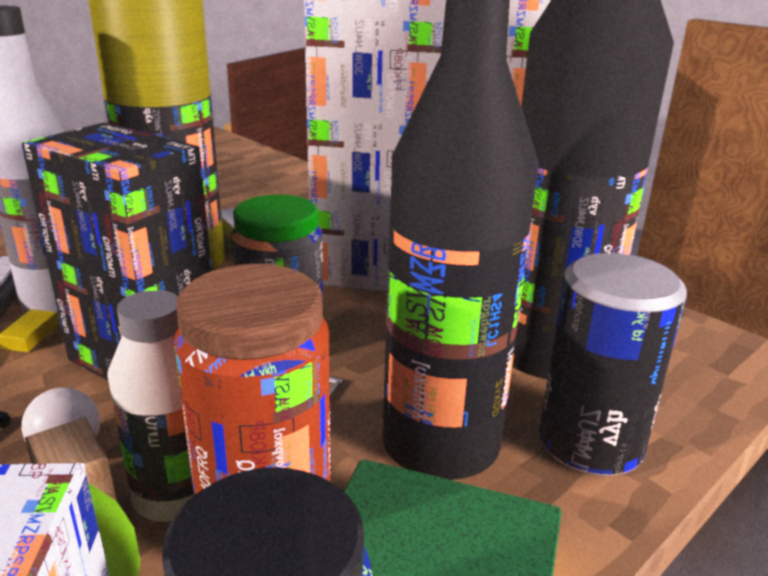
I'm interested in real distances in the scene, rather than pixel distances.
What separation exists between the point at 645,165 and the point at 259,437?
0.307m

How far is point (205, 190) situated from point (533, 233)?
301 millimetres

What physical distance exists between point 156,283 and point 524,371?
0.266m

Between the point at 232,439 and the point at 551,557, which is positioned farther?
the point at 551,557

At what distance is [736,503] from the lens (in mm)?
1503

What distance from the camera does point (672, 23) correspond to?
246.3cm

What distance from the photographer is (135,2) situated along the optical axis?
0.532 meters

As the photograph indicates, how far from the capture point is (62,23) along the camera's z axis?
10.359 feet

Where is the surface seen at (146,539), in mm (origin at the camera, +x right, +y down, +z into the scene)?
(-127, 134, 378)

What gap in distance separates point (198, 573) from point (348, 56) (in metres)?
0.427

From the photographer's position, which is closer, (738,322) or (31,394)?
(31,394)

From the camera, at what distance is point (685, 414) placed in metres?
0.486

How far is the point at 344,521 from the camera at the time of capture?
0.220 m

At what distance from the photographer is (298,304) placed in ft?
0.987

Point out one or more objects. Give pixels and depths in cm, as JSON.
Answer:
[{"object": "jar", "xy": [253, 372], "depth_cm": 28.9}, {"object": "bottle", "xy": [151, 405], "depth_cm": 35.2}]

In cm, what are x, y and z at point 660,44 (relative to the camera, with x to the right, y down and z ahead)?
(16.2, -14.3, 41.6)

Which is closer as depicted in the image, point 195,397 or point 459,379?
point 195,397

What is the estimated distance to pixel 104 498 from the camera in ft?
1.035
